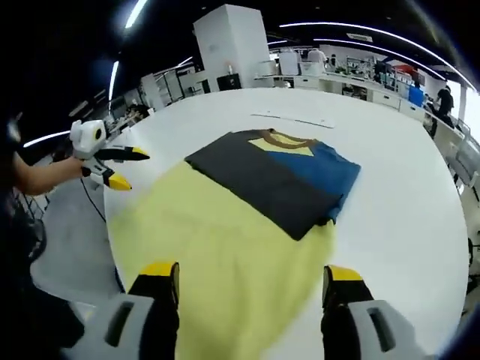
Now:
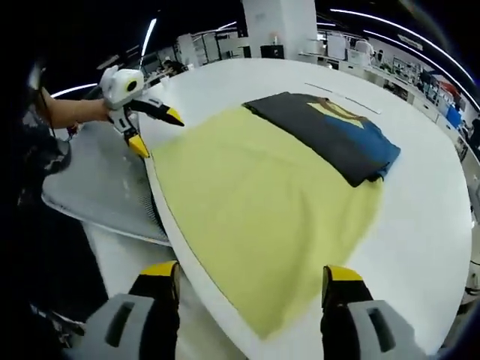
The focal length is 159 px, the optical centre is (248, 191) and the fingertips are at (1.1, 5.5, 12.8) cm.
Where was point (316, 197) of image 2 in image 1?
[250, 264]
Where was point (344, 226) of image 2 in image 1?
[284, 291]
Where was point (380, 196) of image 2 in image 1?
[331, 243]
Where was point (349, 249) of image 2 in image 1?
[290, 316]
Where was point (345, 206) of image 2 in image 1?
[286, 268]
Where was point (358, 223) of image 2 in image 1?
[302, 285]
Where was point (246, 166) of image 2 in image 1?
[183, 238]
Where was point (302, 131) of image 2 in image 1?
[239, 182]
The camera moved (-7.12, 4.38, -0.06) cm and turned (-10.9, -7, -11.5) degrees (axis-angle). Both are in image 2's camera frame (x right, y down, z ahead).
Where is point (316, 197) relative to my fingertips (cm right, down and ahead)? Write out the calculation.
Same point in image 1: (250, 264)
Lens distortion: too large to triangulate
Estimated depth ≈ 17.7 cm
Right of the camera ≈ 8.1 cm
Down from the camera ≈ 0.7 cm
From the fingertips = (right, down, depth) − fingertips = (8.1, 0.7, 17.7) − (1.1, 5.5, 12.8) = (7.0, -4.8, 4.9) cm
Is that point where the fingertips would close? no
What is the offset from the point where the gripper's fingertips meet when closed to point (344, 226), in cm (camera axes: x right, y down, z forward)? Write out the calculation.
Same point in image 1: (284, 291)
Lens distortion: too large to triangulate
Estimated depth ≈ 15.0 cm
Right of the camera ≈ 10.7 cm
Down from the camera ≈ 3.8 cm
From the fingertips = (right, down, depth) − fingertips = (10.7, 3.8, 15.0) − (1.1, 5.5, 12.8) = (9.6, -1.7, 2.2) cm
Is that point where the fingertips would close? no
